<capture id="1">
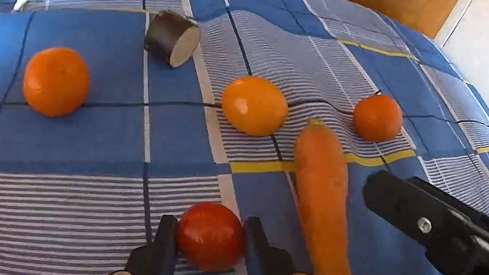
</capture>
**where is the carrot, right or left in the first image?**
Right.

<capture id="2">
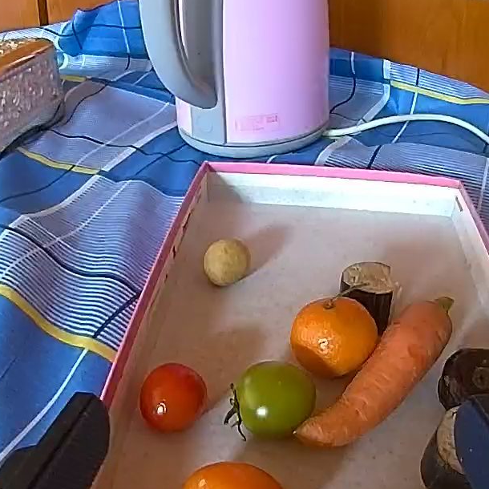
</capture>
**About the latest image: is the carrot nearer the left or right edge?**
Right.

